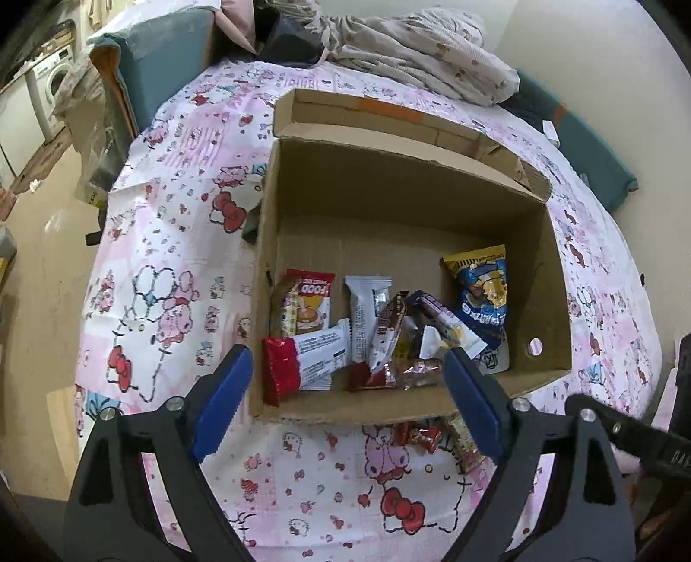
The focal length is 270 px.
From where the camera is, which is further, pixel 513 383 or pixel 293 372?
pixel 513 383

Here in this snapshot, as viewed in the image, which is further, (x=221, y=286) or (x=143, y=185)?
(x=143, y=185)

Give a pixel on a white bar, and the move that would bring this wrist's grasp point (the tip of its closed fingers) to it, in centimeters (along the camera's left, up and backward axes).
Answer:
[365, 316], offset (-1.7, 0.0, -10.6)

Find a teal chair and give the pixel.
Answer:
[169, 56]

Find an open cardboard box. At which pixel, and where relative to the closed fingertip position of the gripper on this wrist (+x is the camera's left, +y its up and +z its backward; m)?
[536, 260], offset (-0.210, 0.054, -0.111)

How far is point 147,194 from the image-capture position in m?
0.271

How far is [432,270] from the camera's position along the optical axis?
0.918 ft

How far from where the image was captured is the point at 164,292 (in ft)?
0.729

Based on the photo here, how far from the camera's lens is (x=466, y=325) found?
0.240 m

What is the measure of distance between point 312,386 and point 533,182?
1.068ft

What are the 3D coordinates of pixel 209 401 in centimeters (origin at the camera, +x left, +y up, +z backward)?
(4.4, -3.9, -7.0)

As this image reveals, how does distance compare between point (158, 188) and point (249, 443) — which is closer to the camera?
point (249, 443)

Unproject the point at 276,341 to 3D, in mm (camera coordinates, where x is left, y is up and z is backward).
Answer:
(44, -40, -156)

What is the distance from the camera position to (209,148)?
0.335m

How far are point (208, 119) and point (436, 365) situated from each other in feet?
1.619

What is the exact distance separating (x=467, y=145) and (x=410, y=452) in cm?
41.4

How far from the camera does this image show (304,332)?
8.60 inches

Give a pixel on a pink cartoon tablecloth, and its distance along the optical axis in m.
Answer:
[173, 268], 0.236 m

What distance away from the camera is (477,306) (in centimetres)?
24.2

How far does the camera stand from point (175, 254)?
24.5 cm

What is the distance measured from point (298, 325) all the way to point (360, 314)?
56mm
